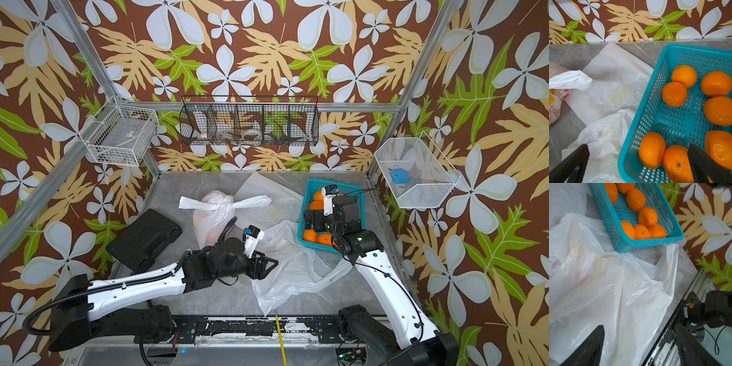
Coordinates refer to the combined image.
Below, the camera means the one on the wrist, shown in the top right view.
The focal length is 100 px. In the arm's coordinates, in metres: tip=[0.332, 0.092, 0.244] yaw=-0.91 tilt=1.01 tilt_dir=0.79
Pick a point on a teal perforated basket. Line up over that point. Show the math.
Teal perforated basket: at (714, 50)
Spot straight below the gripper: (651, 153)
Error right in the image: about 0.185 m
Error up in the image: about 0.228 m
Image right, in the arm's axes = (cos(yaw), sin(yaw)) = (cos(-0.91), sin(-0.91)) = (0.614, -0.790)
Image up, in the arm's axes = (-sin(yaw), cos(yaw)) = (0.790, 0.614)
Move = error right * image right + error up * image up = 0.185 * (0.614, -0.790) + 0.228 * (0.790, 0.614) = (0.294, -0.006) m
New position = tip + move = (0.332, 0.092) + (0.294, -0.006) = (0.626, 0.086) m
Length of the move = sqrt(0.294^2 + (-0.006)^2) = 0.294 m
Lined up already (within 0.02 m)? 0.294 >= 0.02, so no
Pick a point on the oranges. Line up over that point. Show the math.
Oranges: at (721, 110)
Spot straight below the gripper: (651, 153)
Error right in the image: about 0.178 m
Error up in the image: about 0.089 m
Image right, in the arm's axes = (cos(yaw), sin(yaw)) = (cos(-0.91), sin(-0.91)) = (0.614, -0.790)
Image up, in the arm's axes = (-sin(yaw), cos(yaw)) = (0.790, 0.614)
Move = error right * image right + error up * image up = 0.178 * (0.614, -0.790) + 0.089 * (0.790, 0.614) = (0.180, -0.086) m
New position = tip + move = (0.332, 0.092) + (0.180, -0.086) = (0.512, 0.006) m
Length of the move = sqrt(0.180^2 + (-0.086)^2) = 0.199 m
Lined up already (within 0.02 m)? 0.199 >= 0.02, so no
